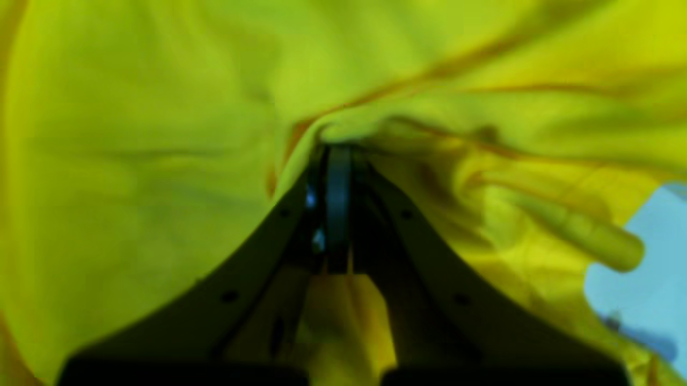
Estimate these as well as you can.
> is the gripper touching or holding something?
yes, it looks like the gripper is pinching some cloth.
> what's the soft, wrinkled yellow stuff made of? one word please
fabric
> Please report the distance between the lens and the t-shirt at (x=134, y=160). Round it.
approximately 14 cm
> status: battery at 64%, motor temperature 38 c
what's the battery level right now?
the battery is at 64%.
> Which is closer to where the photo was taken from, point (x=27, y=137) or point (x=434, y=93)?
point (x=434, y=93)
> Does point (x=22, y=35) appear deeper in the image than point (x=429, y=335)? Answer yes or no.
yes
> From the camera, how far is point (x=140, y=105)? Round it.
approximately 13 cm
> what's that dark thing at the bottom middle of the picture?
the black gripper's fingers
